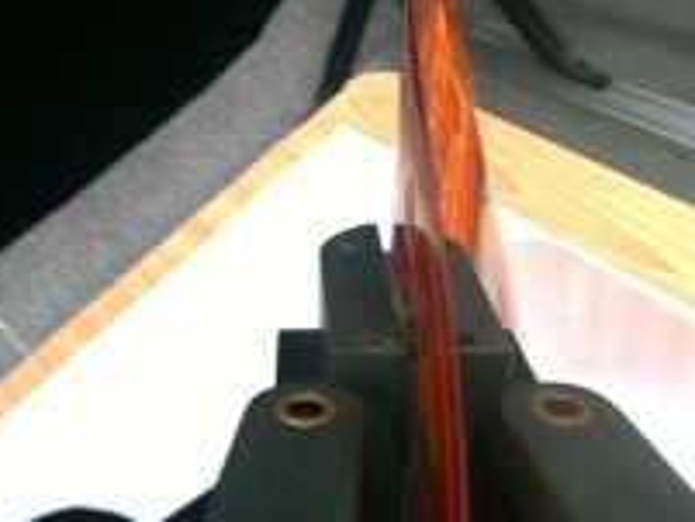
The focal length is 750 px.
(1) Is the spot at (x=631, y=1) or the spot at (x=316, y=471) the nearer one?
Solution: The spot at (x=316, y=471).
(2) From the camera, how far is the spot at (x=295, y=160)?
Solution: 447 millimeters.
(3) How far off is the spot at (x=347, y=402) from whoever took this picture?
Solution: 71 millimeters.
